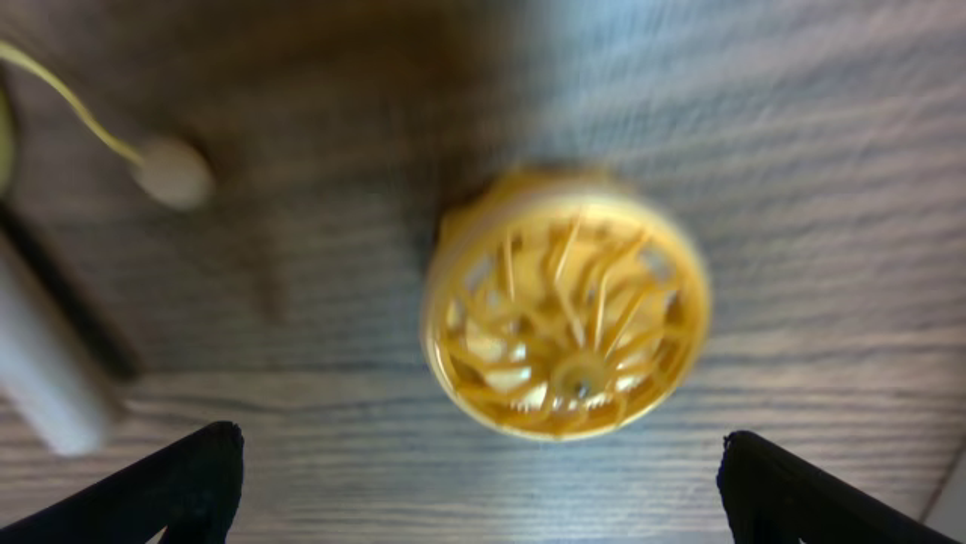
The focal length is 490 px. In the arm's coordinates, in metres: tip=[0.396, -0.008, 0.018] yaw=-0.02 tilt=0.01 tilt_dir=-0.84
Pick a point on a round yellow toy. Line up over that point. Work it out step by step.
Round yellow toy: pixel (568, 301)
Where the gripper would land: (479, 433)
Gap right in the picture: about 0.014 m
Gap up in the picture: about 0.030 m
Picture right, in the arm's axes = (cos(yaw), sin(yaw)) = (cos(-0.02), sin(-0.02)) = (1.000, -0.020)
Picture up, in the arm's axes = (-sin(yaw), cos(yaw)) = (0.020, 1.000)
Move = gap right * picture right + gap up * picture up = 0.014 * (1.000, -0.020) + 0.030 * (0.020, 1.000) = (0.015, 0.030) m
Goal = tip + move = (0.396, -0.008) + (0.015, 0.030) = (0.411, 0.022) m
Length of the move = sqrt(0.015^2 + 0.030^2) = 0.034 m
Lined up before moving (within 0.02 m)? 0.034 >= 0.02, so no
